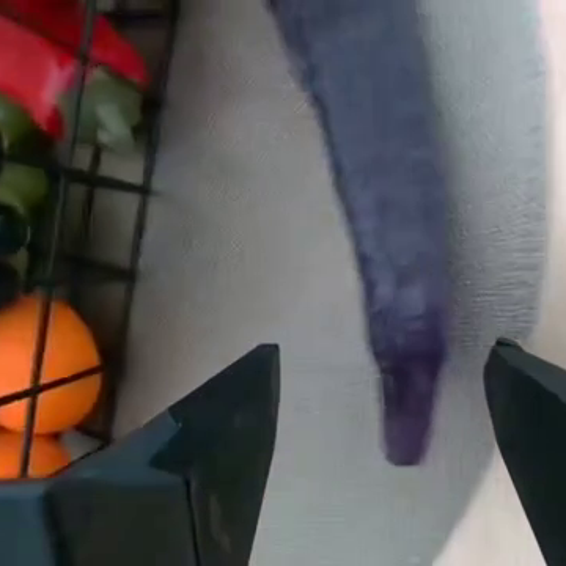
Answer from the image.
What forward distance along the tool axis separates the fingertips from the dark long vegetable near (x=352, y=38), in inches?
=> 1.6 inches
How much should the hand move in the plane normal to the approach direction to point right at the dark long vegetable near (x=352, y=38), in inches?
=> 0.3 inches to the left, 2.7 inches up
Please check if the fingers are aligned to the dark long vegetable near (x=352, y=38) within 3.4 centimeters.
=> no
